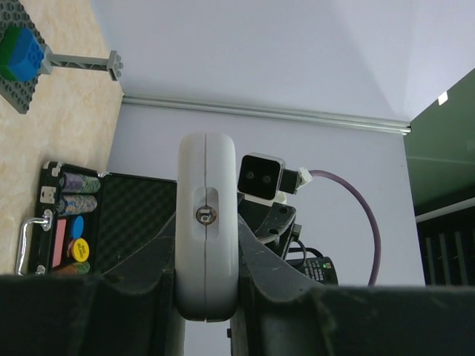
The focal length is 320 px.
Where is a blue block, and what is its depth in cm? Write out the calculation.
Position in the image: (25, 59)
Endpoints: (18, 80), (34, 37)
Span in the image = √((34 - 18)² + (80 - 37)²) = 46 px
Physical span ≈ 6.1 cm
Depth = focal length · physical span / span in the image = 320 · 6.1 / 46 = 42.4 cm
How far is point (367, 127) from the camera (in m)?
1.045
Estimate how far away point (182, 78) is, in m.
0.952
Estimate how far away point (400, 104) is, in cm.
95.3
